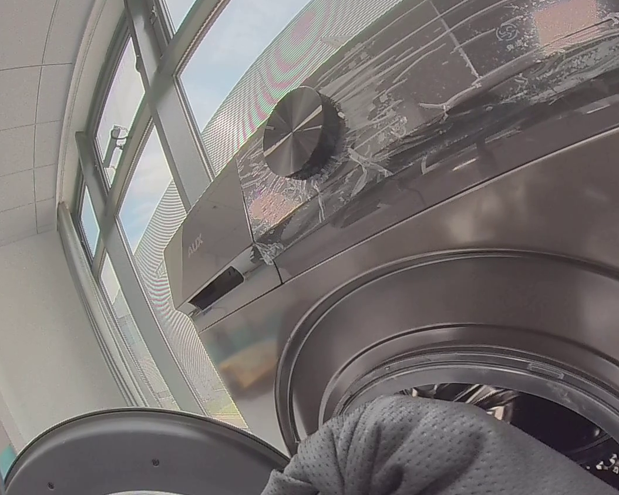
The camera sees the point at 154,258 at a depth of 2.08 m.
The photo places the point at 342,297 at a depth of 0.22 m.
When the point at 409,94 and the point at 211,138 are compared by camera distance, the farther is the point at 211,138.
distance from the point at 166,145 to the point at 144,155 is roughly 0.71 m
